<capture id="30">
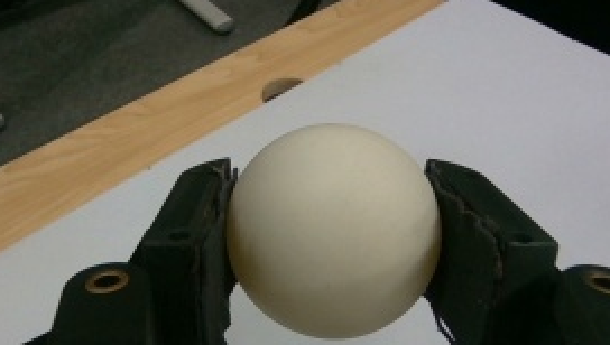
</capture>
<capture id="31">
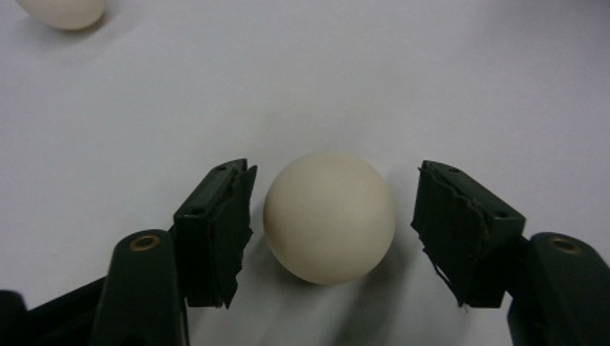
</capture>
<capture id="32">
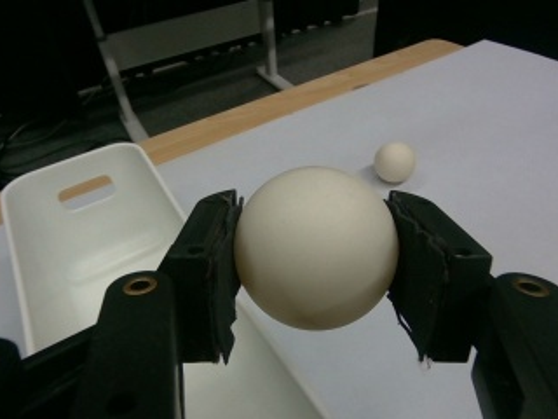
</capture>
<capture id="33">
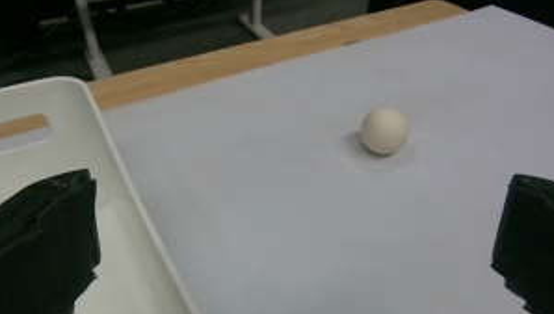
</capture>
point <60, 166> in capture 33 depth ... 280 mm.
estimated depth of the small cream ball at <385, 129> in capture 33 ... 336 mm.
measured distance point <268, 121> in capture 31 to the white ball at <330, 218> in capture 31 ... 72 mm.
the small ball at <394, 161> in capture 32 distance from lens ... 360 mm.
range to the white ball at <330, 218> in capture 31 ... 78 mm.
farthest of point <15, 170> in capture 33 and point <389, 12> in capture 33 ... Point <389, 12> in capture 33.
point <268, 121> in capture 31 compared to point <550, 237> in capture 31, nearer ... Point <550, 237> in capture 31.
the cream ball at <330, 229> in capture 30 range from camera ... 83 mm.
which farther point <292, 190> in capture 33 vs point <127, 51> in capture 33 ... Point <127, 51> in capture 33.
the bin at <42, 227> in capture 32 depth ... 287 mm.
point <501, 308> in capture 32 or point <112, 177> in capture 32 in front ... Point <501, 308> in capture 32.
